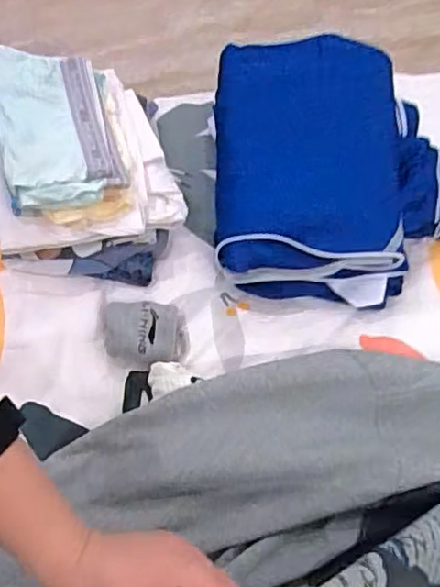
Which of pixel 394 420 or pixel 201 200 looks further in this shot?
pixel 201 200

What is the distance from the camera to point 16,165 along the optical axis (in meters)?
0.660

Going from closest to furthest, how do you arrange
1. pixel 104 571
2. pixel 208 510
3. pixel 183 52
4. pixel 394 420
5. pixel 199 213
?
pixel 104 571
pixel 208 510
pixel 394 420
pixel 199 213
pixel 183 52

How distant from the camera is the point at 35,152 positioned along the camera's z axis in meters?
0.673

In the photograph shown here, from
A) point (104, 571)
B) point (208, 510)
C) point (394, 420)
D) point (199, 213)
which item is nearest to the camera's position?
point (104, 571)

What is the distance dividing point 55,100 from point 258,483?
50.0 centimetres

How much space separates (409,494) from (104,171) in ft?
1.557

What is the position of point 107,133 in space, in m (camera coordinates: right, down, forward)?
(-0.135, -0.188, 0.719)

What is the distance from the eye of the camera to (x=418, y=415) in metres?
0.700

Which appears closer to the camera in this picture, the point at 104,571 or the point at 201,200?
the point at 104,571

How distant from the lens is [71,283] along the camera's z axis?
2.420 ft

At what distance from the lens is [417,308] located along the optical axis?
31.27 inches

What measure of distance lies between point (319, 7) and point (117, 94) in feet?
4.478

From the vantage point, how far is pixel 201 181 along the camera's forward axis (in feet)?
2.765

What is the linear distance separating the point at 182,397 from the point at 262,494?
132 millimetres

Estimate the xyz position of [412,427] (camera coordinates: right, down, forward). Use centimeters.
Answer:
(21.3, 15.3, 70.1)

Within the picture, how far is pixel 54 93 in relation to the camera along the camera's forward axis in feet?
2.368

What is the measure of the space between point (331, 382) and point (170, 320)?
19.5 cm

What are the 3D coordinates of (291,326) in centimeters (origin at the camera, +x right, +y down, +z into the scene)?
(8.4, 4.3, 75.5)

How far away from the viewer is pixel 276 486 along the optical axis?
2.097 feet

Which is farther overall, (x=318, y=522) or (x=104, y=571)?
(x=318, y=522)

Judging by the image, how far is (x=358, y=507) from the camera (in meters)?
0.636

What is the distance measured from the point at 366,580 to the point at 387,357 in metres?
0.285
